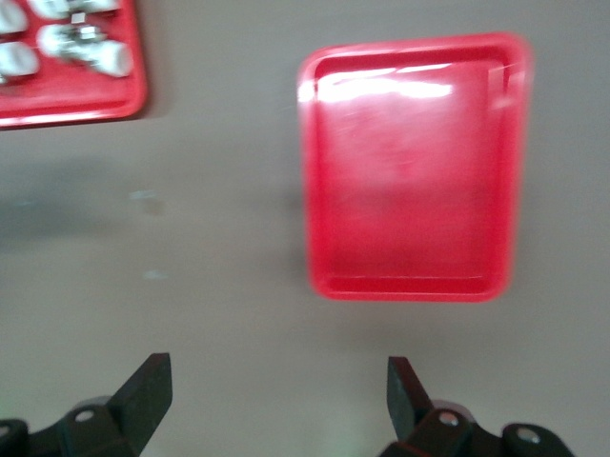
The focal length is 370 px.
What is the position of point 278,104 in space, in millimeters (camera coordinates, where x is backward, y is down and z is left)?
(-495, -169, 39)

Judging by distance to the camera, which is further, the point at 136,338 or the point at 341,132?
the point at 136,338

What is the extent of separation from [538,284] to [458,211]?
0.152 meters

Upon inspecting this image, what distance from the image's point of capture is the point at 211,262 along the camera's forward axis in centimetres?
57.5

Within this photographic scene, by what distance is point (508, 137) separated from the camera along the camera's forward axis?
44.9cm

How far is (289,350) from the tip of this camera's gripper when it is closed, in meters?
0.453

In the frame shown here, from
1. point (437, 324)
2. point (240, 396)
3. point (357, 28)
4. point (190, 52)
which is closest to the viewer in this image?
point (357, 28)

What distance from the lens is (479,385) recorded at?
0.560 metres

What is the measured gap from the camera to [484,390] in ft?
1.841

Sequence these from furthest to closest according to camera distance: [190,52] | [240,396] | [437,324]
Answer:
[240,396] → [437,324] → [190,52]

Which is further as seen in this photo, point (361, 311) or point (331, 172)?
point (361, 311)

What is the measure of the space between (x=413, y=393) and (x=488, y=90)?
0.444 metres

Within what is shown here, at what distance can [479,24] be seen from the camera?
43.5 centimetres

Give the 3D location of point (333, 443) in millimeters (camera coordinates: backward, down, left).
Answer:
(-632, 369, -44)

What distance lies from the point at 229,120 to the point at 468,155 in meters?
0.324

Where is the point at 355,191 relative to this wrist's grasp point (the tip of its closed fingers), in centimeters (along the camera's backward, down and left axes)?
(-34.7, -11.3, -7.7)

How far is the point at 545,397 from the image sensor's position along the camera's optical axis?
54.9 cm

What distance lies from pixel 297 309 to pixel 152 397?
448 mm

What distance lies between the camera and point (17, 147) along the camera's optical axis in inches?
22.52

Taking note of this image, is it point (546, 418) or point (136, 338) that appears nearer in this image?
point (546, 418)

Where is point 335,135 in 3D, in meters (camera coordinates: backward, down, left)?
(-0.495, -0.127, -0.037)

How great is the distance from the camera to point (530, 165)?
46.7 centimetres

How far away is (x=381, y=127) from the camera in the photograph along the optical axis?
0.482 meters

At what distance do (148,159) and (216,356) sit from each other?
0.338 m

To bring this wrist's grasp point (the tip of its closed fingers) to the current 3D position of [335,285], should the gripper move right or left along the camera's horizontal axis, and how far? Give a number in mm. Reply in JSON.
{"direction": "right", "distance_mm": 51}

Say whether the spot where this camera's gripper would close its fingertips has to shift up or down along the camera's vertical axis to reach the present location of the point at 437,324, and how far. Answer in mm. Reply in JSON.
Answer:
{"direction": "down", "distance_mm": 80}

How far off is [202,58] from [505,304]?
1.775ft
